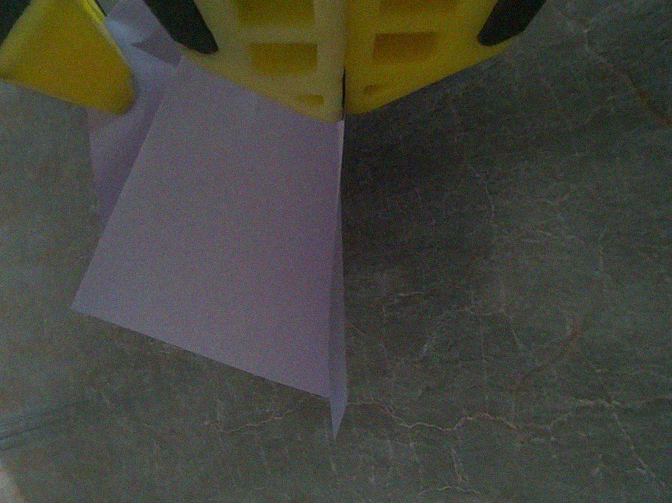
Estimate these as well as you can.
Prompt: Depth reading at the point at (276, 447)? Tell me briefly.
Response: 19 cm, roughly.

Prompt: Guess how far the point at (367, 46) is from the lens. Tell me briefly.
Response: Depth: 6 cm.

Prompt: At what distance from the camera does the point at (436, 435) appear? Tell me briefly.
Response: Around 14 cm.

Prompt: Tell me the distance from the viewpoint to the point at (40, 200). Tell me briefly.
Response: It's about 41 cm away.

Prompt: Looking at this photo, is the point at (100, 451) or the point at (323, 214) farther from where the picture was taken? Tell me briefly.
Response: That would be the point at (100, 451).

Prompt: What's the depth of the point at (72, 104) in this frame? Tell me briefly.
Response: The camera is 34 cm from the point at (72, 104).

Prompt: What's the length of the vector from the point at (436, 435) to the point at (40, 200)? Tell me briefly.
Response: Somewhere around 45 cm.

